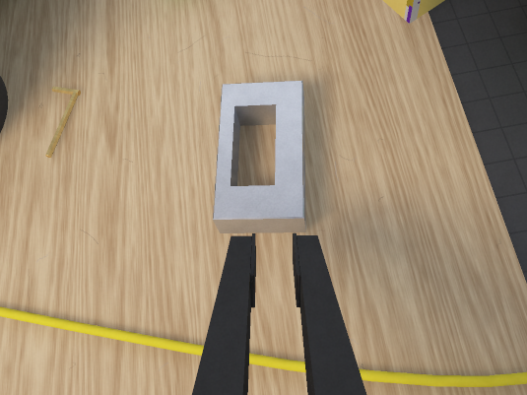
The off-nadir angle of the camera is 24 deg.
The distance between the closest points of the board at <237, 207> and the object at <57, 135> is 7.3 centimeters.
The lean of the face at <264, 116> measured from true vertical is 0 deg.
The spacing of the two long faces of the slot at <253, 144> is 1.8 centimeters.
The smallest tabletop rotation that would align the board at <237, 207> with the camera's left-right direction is 89 deg.
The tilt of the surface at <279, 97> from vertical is 90 deg.
